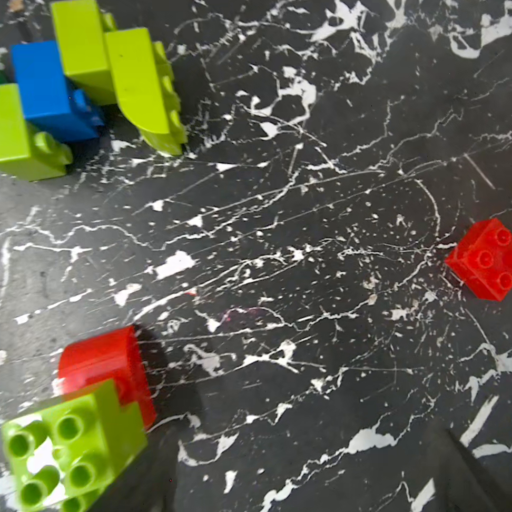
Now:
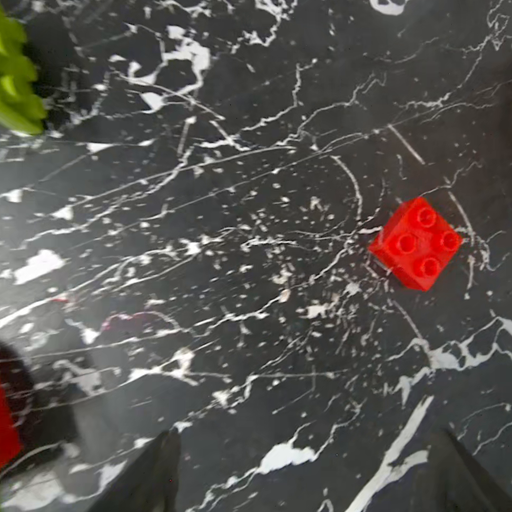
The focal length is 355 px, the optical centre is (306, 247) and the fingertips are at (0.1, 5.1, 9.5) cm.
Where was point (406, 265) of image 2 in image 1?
[483, 278]
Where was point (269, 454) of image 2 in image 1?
[356, 437]
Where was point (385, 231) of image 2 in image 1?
[460, 247]
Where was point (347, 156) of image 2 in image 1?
[429, 180]
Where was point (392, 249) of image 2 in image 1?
[471, 263]
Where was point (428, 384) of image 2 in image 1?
[494, 385]
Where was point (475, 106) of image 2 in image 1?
out of view
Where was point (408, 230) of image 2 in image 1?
[486, 247]
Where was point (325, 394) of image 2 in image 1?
[404, 387]
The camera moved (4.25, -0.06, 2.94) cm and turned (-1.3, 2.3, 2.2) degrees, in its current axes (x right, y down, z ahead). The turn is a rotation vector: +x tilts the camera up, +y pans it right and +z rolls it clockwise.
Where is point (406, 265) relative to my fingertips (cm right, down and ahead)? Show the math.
In image 1: (483, 278)
Lens distortion: small
Corrected for the turn = (483, 278) rotated by (1.3, -2.3, -2.2) degrees = (466, 263)
Parallax in x = 466 - 406 = 60 px
Pixels from centre = 466 - 306 = 160 px
Depth = (focal length · move right - pixels from centre · move ahead) / parallax = (355 · 4.25 - 160 · 2.94) / 60 = (1508.75 - 470.4) / 60 = 1038.35 / 60 = 17.3 cm
Right of the camera = (x - centre x) · depth / focal length = (406 - 306) · 17.3 / 355 = 4.9 cm
Down from the camera = (y - centre y) · depth / focal length = (265 - 247) · 17.3 / 355 = 0.9 cm
Offset = (right, down, depth) - fingertips = (4.9, 0.9, 17.3) - (0.1, 5.1, 9.5) = (4.8, -4.2, 7.8) cm
Would the fingertips close on that exact spot? no
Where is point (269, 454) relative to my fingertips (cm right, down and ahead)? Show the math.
In image 1: (356, 437)
Lens distortion: small
Corrected for the turn = (356, 437) rotated by (1.3, -2.3, -2.2) degrees = (348, 424)
Parallax in x = 348 - 269 = 79 px
Pixels from centre = 348 - 306 = 42 px
Depth = (focal length · move right - pixels from centre · move ahead) / parallax = (355 · 4.25 - 42 · 2.94) / 79 = (1508.75 - 123.48) / 79 = 1385.27 / 79 = 17.5 cm
Right of the camera ≈ -1.8 cm
Down from the camera ≈ 9.5 cm
Offset = (right, down, depth) - fingertips = (-1.8, 9.5, 17.5) - (0.1, 5.1, 9.5) = (-1.9, 4.4, 8.0) cm
Would the fingertips close on that exact spot? no
